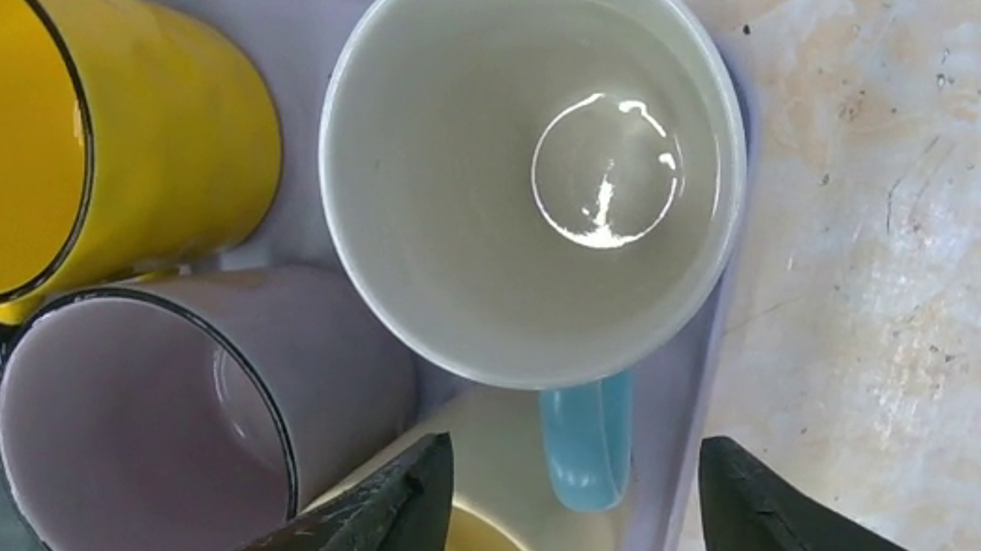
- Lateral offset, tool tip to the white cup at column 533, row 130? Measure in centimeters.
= left: 1.5
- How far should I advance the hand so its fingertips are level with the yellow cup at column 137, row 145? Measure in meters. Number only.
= 0.078
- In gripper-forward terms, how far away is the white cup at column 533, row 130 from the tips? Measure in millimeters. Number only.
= 119
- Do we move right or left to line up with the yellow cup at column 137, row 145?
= left
